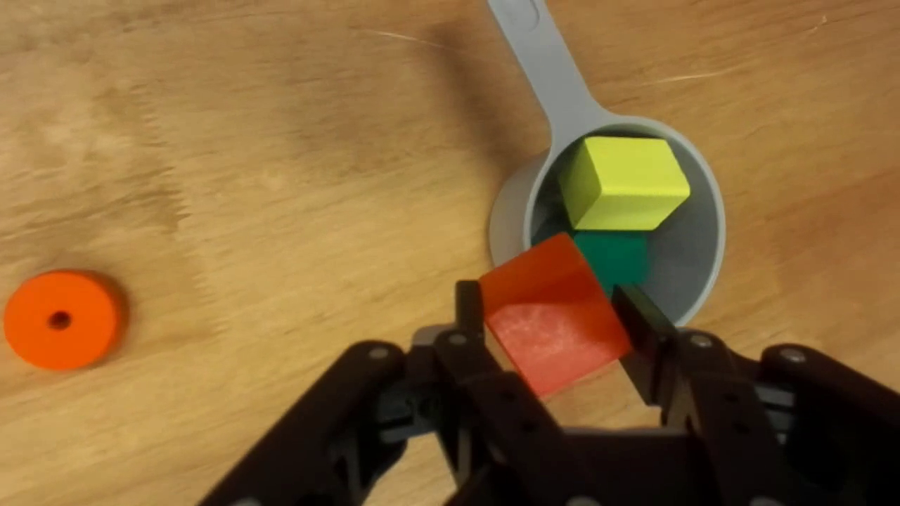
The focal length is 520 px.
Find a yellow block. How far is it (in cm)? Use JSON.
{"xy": [632, 186], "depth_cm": 18.2}
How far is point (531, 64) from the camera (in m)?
0.179
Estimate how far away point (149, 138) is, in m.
0.201
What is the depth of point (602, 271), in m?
0.220
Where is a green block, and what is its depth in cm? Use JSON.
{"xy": [615, 256], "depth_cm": 22.0}
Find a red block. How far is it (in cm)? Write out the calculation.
Pixel: (555, 316)
Edge pixels: (501, 344), (601, 288)
Size in the image = sqrt((601 - 501)**2 + (344 - 288)**2) = 115 px
True size ~ 3.6 cm
Distance from the camera = focal length * true size / size in the image = 520 * 3.6 / 115 = 16.3 cm
